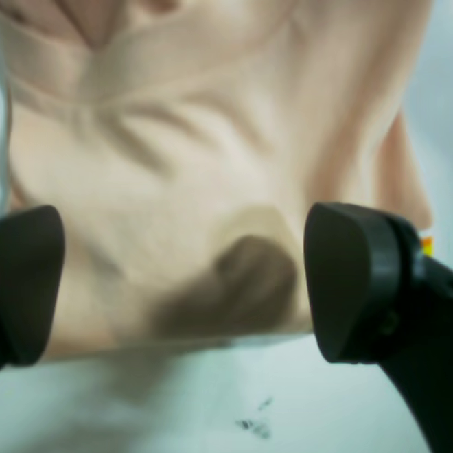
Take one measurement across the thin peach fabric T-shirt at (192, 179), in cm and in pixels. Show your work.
True size ~ 17.3 cm
Endpoints: (10, 179), (420, 179)
Size in pixels = 420 - 10 = 410 px
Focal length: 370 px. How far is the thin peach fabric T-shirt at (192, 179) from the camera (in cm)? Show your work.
Distance = focal length * true size / size in pixels = 370 * 17.3 / 410 = 15.6 cm
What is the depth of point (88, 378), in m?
0.155
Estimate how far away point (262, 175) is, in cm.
15.6
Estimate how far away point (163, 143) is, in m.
0.154
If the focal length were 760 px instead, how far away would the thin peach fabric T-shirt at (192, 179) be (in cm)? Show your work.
Distance = focal length * true size / size in pixels = 760 * 17.3 / 410 = 32.1 cm
